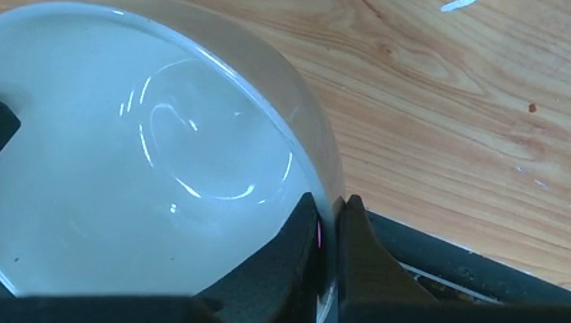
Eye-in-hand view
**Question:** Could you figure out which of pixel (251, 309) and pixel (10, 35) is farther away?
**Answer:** pixel (10, 35)

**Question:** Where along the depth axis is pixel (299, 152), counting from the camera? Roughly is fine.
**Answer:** ~119 mm

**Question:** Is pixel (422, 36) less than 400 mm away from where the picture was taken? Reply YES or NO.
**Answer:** YES

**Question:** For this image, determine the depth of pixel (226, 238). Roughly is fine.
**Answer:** ~191 mm

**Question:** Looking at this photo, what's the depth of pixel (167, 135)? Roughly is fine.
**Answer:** ~189 mm

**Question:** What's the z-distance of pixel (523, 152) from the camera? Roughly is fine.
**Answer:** ~212 mm

